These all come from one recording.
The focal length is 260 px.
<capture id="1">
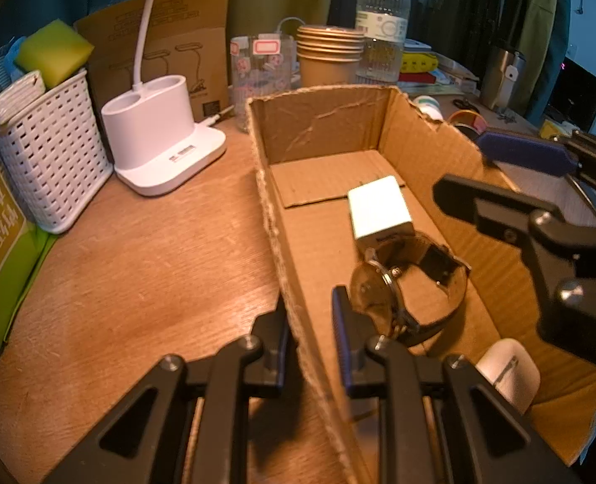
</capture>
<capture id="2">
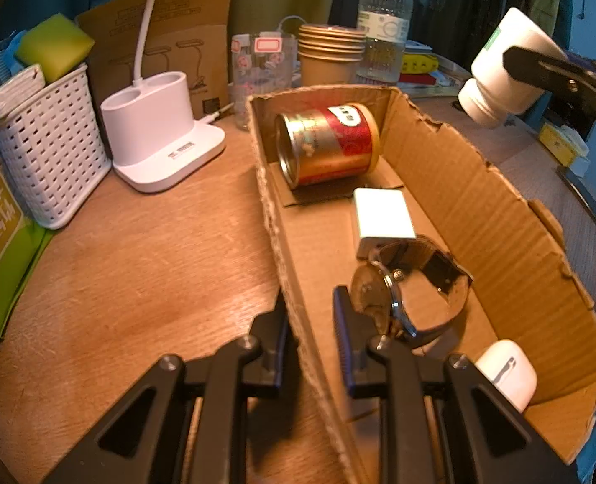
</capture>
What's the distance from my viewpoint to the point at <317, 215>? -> 0.18 m
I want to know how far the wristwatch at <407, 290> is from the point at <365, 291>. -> 0.04 m
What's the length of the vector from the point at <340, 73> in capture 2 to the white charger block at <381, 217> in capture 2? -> 0.18 m
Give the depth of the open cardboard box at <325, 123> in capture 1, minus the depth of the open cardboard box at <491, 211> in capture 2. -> 0.08 m
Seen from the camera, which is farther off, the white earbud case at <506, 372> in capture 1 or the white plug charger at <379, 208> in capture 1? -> The white plug charger
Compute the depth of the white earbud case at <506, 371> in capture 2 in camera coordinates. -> 0.08 m
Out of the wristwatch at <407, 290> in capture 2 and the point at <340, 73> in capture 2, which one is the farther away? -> The point at <340, 73> in capture 2
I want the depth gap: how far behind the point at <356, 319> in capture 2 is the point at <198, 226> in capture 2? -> 0.08 m
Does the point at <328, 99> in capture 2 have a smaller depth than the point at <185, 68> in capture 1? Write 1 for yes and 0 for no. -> 1
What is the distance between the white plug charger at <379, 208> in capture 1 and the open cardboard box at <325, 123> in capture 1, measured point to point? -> 0.10 m
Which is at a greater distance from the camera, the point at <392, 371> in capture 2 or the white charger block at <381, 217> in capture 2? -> The white charger block at <381, 217> in capture 2
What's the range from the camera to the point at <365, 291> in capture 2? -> 0.12 m
